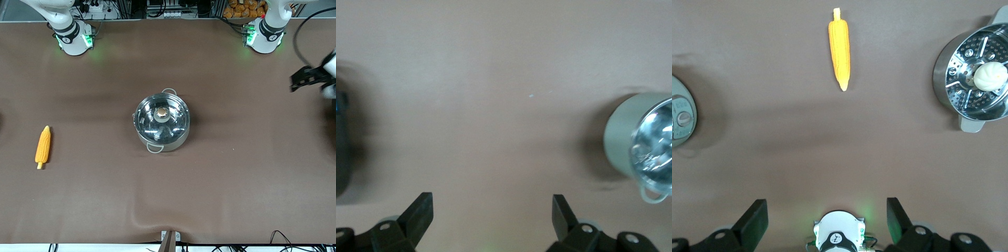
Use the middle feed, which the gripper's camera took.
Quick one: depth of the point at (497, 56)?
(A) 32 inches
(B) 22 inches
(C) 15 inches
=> B
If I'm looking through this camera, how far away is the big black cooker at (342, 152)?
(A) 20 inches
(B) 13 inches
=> A
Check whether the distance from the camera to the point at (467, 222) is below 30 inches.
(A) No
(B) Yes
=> B
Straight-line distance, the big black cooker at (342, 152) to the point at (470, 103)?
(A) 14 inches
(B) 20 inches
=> A
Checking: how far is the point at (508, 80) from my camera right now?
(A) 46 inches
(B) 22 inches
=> B
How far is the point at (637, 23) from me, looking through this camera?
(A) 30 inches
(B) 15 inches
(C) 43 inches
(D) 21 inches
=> D
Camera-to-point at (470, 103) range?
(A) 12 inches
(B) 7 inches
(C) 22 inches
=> C
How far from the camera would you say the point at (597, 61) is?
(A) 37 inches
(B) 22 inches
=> B
